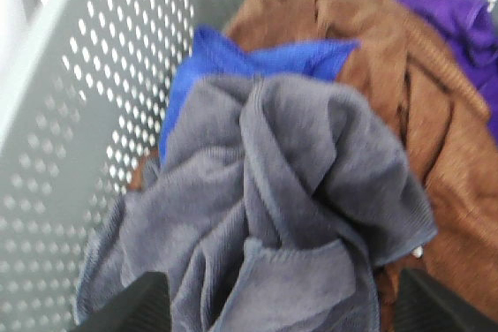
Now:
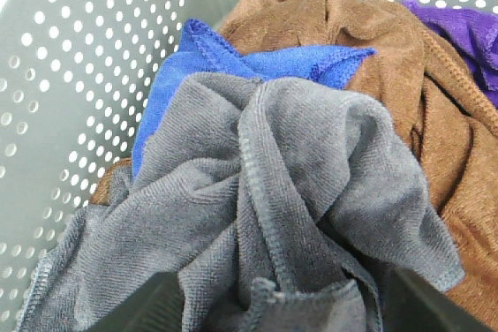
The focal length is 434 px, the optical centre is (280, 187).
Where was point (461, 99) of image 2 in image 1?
[441, 80]
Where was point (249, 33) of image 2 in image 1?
[252, 33]
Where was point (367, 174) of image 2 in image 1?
[352, 153]
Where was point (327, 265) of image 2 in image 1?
[322, 230]
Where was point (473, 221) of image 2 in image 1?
[451, 186]
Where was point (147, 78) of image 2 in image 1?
[167, 78]
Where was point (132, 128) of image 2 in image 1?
[157, 125]
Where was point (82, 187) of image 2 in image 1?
[119, 176]
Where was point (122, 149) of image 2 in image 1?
[151, 143]
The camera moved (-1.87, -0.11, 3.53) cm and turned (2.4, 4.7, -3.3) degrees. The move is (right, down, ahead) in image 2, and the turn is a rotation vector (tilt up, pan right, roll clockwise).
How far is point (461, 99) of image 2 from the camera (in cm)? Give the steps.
Same point in image 1: (441, 80)
Lens distortion: small
With the camera's turn undone = (441, 80) rotated by (-2.4, -4.7, 3.3) degrees = (406, 110)
Shift in x = 406 - 461 = -55 px
Pixels from centre = 406 - 280 = 126 px
Depth = (focal length * move right - pixels from centre * move ahead) / shift = (434 * (-1.87) - 126 * 3.53) / (-55) = (-811.58 - 444.78) / (-55) = -1256.36 / (-55) = 22.8 cm
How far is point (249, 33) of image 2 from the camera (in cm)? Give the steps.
Same point in image 1: (252, 33)
Lens distortion: small
With the camera's turn undone = (252, 33) rotated by (-2.4, -4.7, 3.3) degrees = (225, 50)
Shift in x = 225 - 249 = -24 px
Pixels from centre = 225 - 280 = -55 px
Depth = (focal length * move right - pixels from centre * move ahead) / shift = (434 * (-1.87) - (-55) * 3.53) / (-24) = (-811.58 - (-194.15)) / (-24) = -617.43 / (-24) = 25.7 cm
